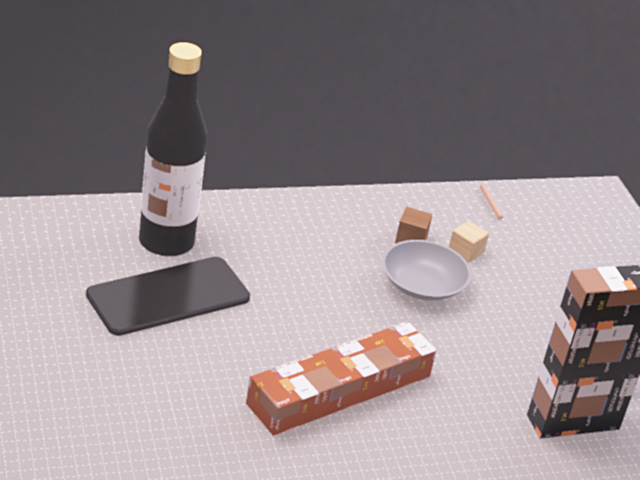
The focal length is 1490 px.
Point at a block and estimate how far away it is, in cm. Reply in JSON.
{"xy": [413, 225], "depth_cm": 161.5}
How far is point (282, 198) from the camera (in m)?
1.67
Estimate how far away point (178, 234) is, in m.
1.55
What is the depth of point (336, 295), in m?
1.55
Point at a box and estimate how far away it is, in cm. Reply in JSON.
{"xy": [590, 355], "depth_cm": 136.4}
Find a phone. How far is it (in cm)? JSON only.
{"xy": [167, 295], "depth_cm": 149.8}
